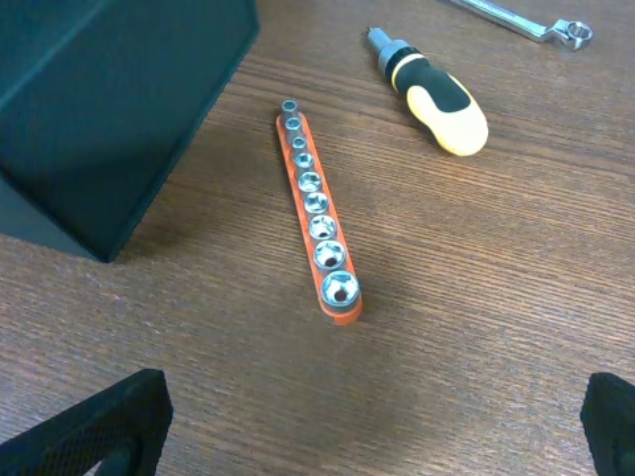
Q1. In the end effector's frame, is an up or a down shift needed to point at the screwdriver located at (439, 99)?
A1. up

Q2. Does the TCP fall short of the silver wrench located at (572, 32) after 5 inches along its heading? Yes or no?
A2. yes

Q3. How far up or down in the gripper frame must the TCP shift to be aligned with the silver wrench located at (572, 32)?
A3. 3.0 inches up

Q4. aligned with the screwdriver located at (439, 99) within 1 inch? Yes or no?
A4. no

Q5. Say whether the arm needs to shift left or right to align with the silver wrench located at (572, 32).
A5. right

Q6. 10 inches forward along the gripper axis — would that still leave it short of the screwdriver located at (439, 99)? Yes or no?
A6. no

